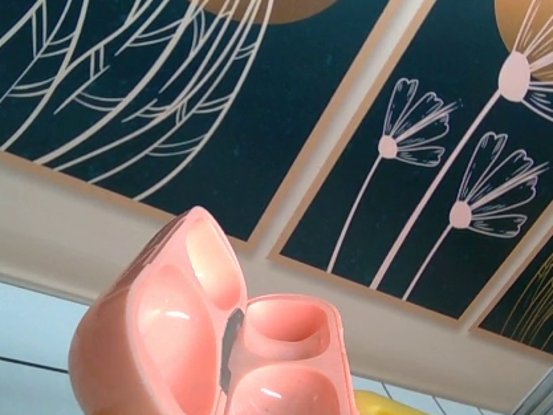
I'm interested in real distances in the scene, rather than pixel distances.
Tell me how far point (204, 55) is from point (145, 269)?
1.453ft

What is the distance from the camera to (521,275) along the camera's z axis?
733 millimetres

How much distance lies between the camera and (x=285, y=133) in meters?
0.542

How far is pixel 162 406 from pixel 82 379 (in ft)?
0.039

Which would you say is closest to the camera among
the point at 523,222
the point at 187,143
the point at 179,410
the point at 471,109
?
the point at 179,410

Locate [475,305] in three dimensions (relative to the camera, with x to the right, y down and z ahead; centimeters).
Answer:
(28.1, 13.9, 73.6)

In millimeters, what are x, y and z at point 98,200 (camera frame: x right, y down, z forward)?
(-177, -6, 521)

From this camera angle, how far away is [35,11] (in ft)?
1.425

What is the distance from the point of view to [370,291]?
67.0 centimetres

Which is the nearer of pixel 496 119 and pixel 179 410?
pixel 179 410

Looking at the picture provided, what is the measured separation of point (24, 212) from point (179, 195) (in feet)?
0.493

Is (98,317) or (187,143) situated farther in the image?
(187,143)

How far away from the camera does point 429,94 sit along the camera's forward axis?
564mm

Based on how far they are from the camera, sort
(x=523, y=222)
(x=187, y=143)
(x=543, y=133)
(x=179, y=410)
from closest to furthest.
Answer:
(x=179, y=410) < (x=187, y=143) < (x=543, y=133) < (x=523, y=222)

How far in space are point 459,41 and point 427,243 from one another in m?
0.244

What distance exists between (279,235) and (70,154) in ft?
0.772

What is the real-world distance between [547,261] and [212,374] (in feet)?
2.512

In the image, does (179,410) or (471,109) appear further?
(471,109)

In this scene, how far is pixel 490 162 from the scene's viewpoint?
627mm

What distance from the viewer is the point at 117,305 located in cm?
6.1

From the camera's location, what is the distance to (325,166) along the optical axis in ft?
1.873

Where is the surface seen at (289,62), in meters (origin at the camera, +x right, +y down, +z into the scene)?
(0.013, -0.138, 0.509)

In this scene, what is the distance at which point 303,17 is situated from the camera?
1.619ft
